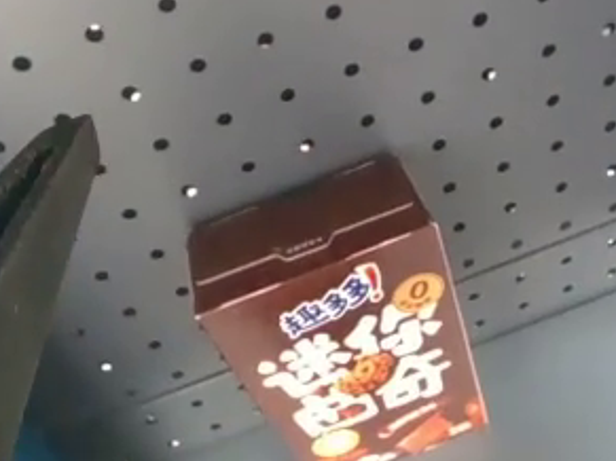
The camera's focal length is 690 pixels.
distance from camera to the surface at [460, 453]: 35 centimeters
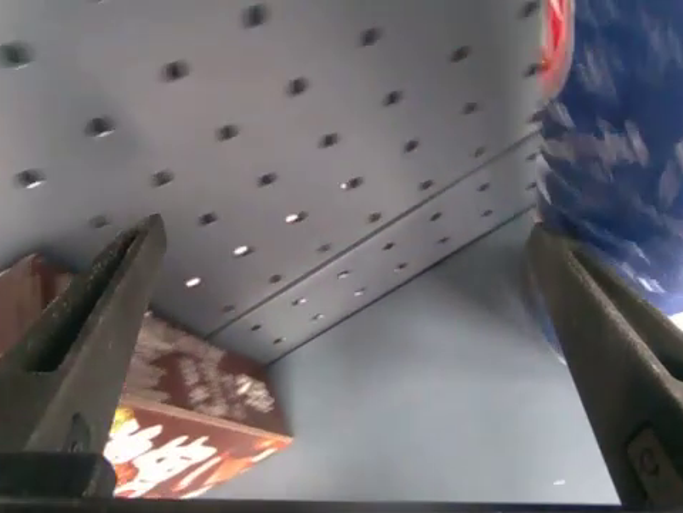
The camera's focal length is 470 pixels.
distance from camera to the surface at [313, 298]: 22 centimeters
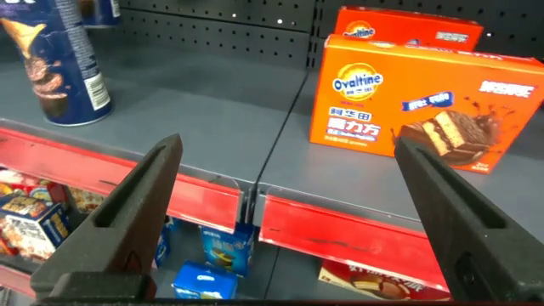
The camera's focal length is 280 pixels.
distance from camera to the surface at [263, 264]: 63 centimeters
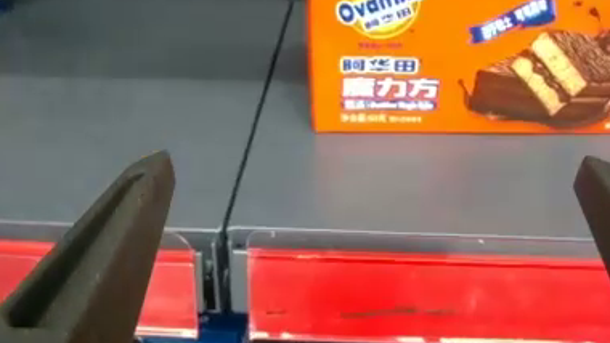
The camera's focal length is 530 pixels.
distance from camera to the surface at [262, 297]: 23 centimeters
